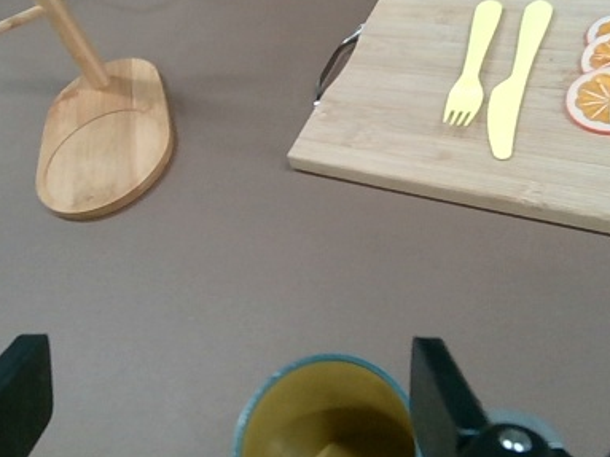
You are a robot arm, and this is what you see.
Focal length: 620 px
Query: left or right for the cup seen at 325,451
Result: I'd say right.
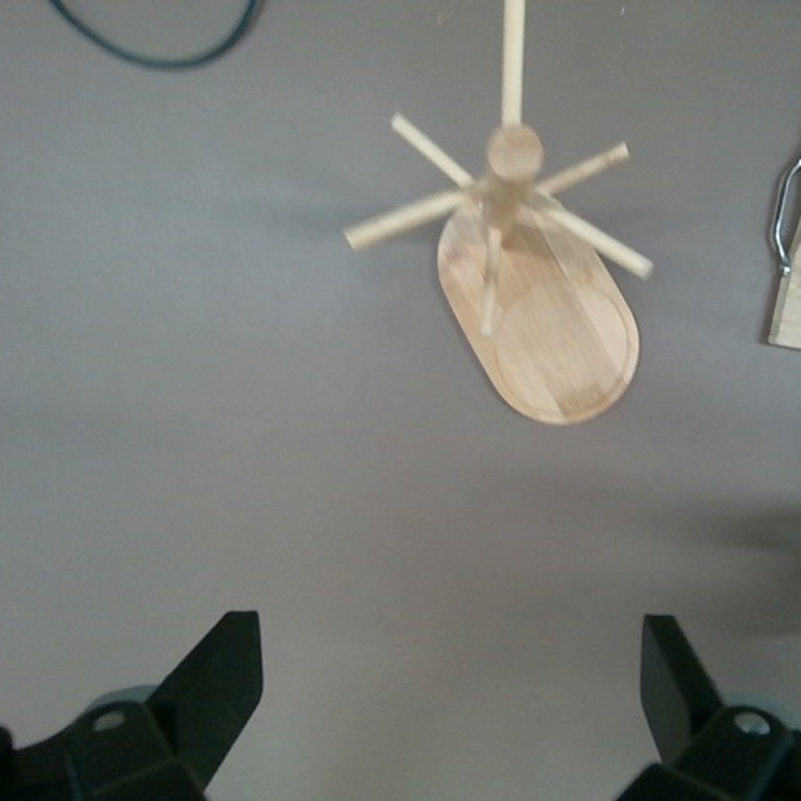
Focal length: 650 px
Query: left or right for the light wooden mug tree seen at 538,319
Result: I'd say right.
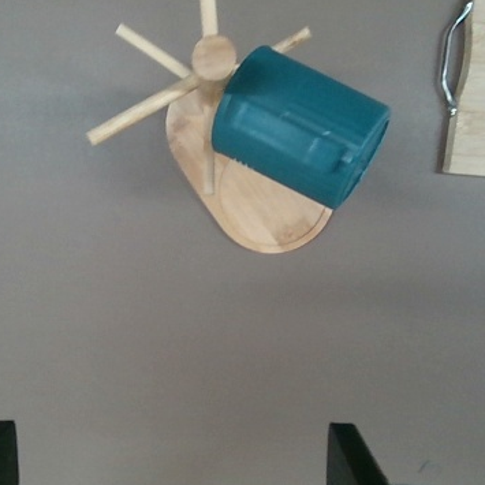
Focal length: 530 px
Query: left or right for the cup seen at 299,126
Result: I'd say right.
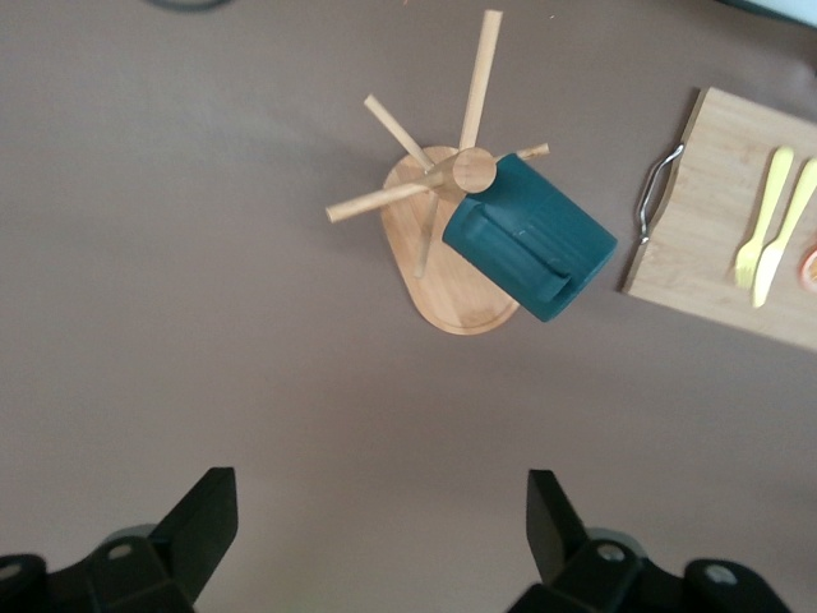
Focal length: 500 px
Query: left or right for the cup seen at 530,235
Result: I'd say right.
